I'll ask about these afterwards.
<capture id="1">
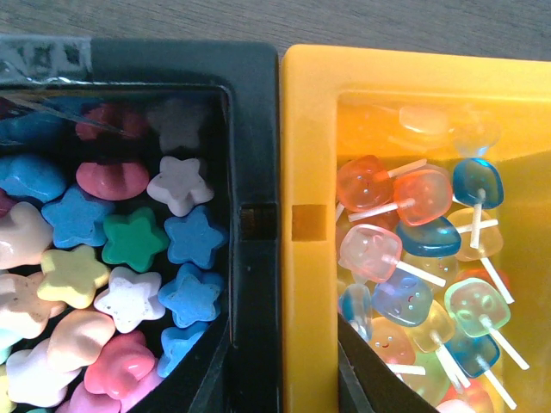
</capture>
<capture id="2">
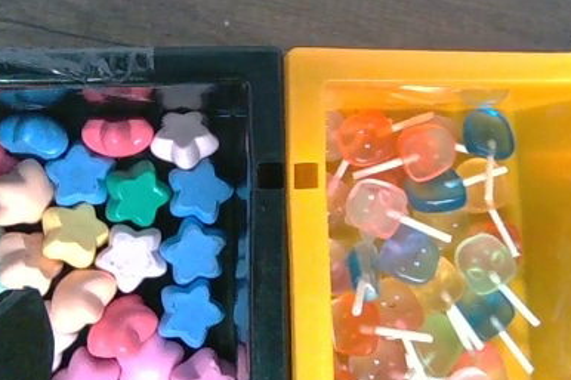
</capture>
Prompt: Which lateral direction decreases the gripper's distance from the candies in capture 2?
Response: Left.

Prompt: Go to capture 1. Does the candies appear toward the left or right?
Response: Left.

